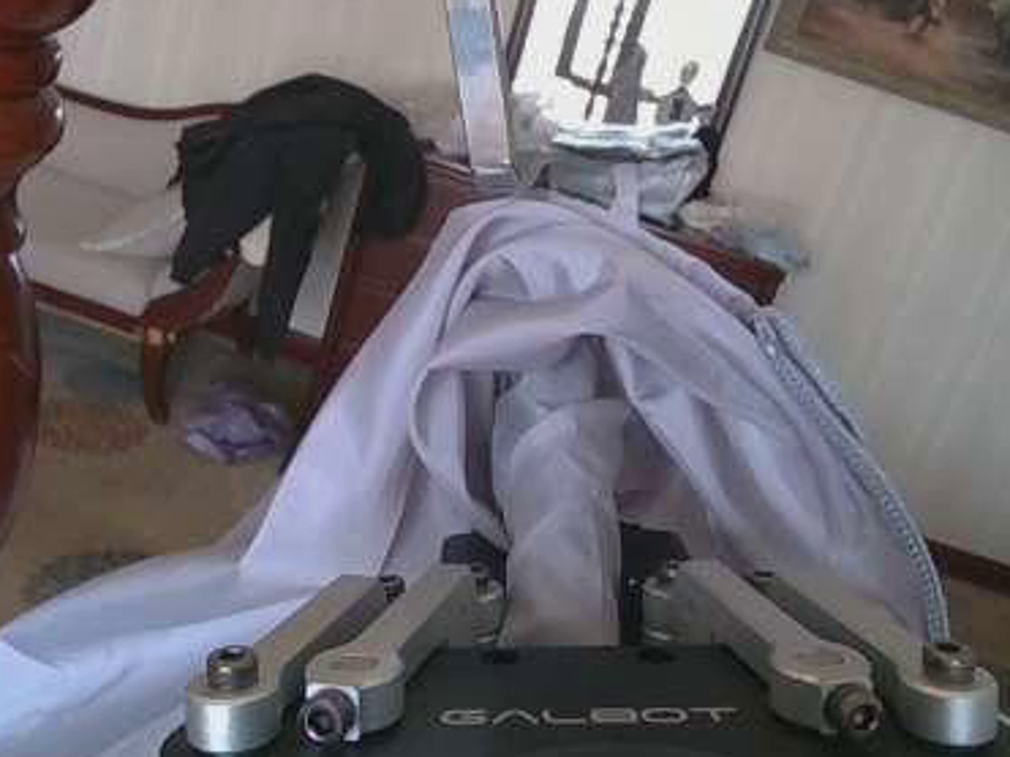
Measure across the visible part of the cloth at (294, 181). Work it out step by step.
Actual size ≈ 69.2 cm
Endpoints: (185, 281), (380, 103)
Apparent size = √((380 − 185)² + (281 − 103)²) = 264 px
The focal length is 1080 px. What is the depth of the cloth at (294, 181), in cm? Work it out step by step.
Depth = focal length × actual size / apparent size = 1080 × 69.2 / 264 = 283.1 cm
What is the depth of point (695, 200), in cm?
307.8
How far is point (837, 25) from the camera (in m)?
3.173
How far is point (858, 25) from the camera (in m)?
3.163
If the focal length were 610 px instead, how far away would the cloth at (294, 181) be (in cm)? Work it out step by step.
Depth = focal length × actual size / apparent size = 610 × 69.2 / 264 = 159.9 cm
